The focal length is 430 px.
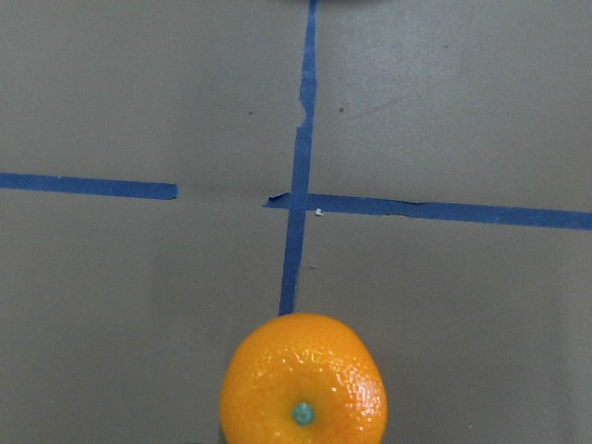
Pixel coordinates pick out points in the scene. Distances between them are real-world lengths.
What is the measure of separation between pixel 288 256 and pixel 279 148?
64 millimetres

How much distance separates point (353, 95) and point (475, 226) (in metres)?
0.103

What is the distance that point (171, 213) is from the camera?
25.0cm

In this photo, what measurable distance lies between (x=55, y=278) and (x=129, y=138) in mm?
93

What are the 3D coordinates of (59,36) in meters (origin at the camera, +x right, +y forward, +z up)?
(-0.153, 0.274, 0.118)

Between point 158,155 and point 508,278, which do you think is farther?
point 158,155

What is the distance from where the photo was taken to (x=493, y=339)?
22.9 cm

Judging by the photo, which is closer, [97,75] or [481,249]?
[481,249]

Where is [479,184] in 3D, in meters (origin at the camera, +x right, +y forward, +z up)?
(0.104, 0.243, 0.021)

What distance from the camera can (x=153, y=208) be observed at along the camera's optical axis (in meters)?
0.252

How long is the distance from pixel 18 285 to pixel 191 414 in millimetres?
126

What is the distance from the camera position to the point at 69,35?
27.4 centimetres

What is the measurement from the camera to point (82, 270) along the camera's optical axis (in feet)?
0.814

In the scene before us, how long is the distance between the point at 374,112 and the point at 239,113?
0.265ft

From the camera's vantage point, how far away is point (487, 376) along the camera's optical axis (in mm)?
227

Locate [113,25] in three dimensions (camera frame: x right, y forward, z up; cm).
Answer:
(-11.8, 27.3, 12.5)

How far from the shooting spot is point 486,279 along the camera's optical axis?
23.5 centimetres

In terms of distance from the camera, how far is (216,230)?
247 millimetres

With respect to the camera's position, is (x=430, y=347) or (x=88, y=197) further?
(x=88, y=197)

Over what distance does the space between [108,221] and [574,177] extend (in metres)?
0.269

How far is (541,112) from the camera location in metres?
0.248
